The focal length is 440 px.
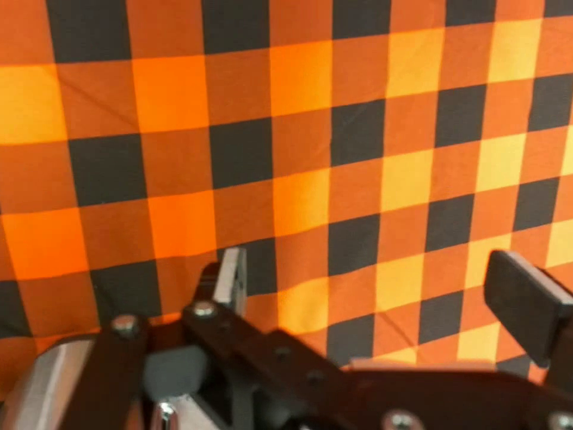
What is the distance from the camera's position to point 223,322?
0.111 m

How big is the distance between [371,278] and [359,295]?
1.6 cm

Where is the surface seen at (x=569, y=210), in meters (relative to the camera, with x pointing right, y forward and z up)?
(0.232, 0.363, 0.004)

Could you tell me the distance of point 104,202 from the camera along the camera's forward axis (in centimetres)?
26.2

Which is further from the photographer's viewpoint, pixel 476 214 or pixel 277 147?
pixel 476 214

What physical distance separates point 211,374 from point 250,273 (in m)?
0.183

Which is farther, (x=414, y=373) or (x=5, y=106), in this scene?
(x=5, y=106)

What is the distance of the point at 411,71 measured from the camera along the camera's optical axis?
29.5 cm

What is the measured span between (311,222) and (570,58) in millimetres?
229

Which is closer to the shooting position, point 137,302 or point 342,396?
point 342,396

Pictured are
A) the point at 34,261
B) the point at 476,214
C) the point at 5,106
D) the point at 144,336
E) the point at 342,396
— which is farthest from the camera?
the point at 476,214

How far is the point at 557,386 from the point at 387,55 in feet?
0.807

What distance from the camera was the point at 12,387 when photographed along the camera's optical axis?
0.270 meters

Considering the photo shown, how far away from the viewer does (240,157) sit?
0.278 m

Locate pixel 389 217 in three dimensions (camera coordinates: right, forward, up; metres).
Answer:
(0.075, 0.319, -0.002)

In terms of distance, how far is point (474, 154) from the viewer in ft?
1.066

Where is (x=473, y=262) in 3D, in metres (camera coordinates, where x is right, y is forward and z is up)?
(0.148, 0.350, -0.038)

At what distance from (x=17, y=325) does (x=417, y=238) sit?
0.902 ft

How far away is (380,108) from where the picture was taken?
0.970 feet

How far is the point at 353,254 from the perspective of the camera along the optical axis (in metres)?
0.318

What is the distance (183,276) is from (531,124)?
278mm

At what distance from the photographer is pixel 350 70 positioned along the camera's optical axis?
28.4cm

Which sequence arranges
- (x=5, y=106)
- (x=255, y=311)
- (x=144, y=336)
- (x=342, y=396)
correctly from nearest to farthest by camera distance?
(x=342, y=396) → (x=144, y=336) → (x=5, y=106) → (x=255, y=311)
